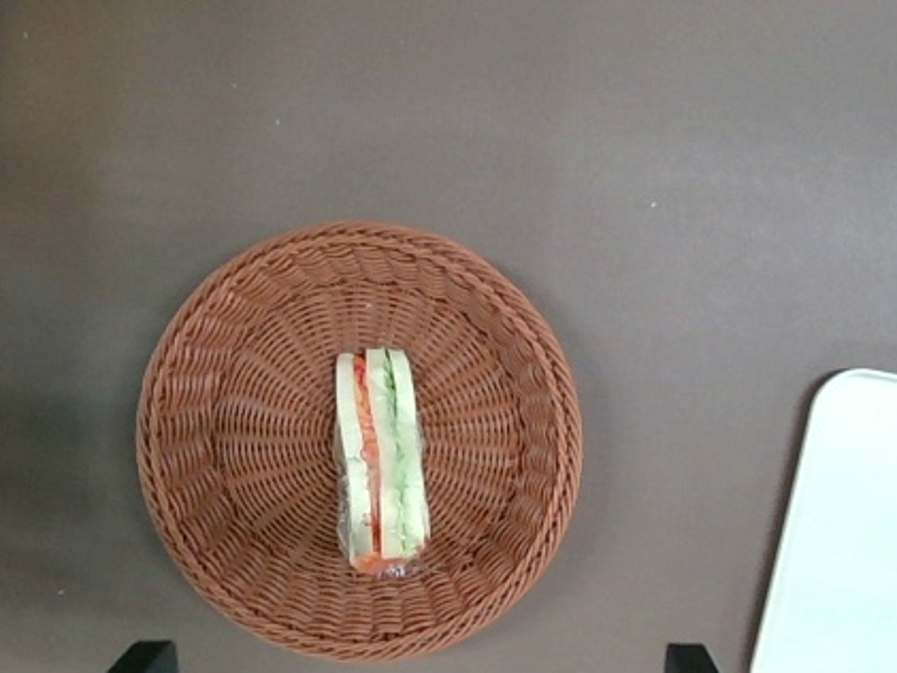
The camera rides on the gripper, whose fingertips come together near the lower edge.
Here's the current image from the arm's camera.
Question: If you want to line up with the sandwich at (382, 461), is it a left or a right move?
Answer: left

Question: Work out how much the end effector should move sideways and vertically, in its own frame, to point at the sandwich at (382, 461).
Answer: 5.1 cm to the left, 4.8 cm down

